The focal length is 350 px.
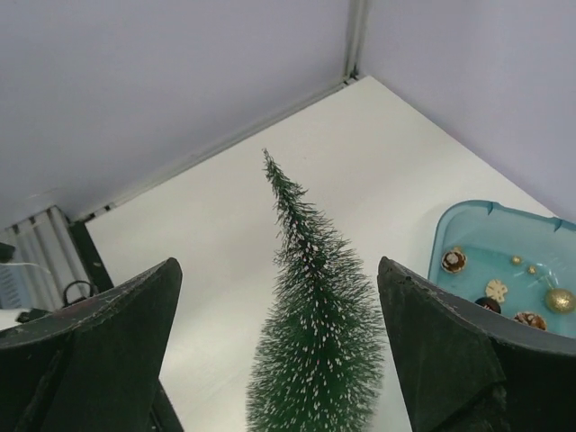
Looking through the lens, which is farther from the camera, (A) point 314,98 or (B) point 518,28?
(A) point 314,98

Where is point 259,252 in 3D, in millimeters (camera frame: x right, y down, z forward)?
(-48, 57, 605)

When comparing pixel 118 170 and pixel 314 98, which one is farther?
pixel 314 98

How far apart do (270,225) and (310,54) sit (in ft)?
1.373

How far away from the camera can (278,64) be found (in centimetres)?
74.8

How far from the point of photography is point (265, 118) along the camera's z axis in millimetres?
830

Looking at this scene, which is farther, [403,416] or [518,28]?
[518,28]

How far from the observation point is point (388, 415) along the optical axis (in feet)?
1.552

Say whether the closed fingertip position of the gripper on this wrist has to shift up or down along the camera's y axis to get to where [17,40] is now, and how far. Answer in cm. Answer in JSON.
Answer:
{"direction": "up", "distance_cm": 25.3}

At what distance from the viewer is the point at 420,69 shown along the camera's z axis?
72.8 cm

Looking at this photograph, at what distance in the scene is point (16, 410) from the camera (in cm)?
6.0

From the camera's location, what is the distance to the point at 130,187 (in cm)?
72.8

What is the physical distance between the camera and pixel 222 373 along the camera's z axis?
505mm

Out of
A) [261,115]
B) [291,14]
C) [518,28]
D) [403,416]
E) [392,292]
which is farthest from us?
[261,115]

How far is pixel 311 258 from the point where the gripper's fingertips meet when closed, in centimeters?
6.5

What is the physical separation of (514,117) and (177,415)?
2.369ft

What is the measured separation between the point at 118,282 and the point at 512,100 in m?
0.737

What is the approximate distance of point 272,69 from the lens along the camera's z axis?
0.750m

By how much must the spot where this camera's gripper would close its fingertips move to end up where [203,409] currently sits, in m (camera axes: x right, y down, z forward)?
(-0.112, 0.242, 0.332)

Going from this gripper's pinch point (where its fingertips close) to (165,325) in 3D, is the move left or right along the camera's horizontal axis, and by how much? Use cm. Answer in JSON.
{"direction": "left", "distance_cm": 4.2}

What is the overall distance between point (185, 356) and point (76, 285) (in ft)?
0.742

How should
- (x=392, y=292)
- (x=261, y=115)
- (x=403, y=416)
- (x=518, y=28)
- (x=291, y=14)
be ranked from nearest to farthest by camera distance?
1. (x=392, y=292)
2. (x=403, y=416)
3. (x=518, y=28)
4. (x=291, y=14)
5. (x=261, y=115)

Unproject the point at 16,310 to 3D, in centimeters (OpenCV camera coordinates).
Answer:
(-32.4, 10.9, 41.6)

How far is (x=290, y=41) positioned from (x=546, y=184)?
56.2cm

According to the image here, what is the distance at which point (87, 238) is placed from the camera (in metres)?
0.629

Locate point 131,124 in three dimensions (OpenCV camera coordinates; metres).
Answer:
(-0.285, -0.172, 0.641)

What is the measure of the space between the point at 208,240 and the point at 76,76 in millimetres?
325
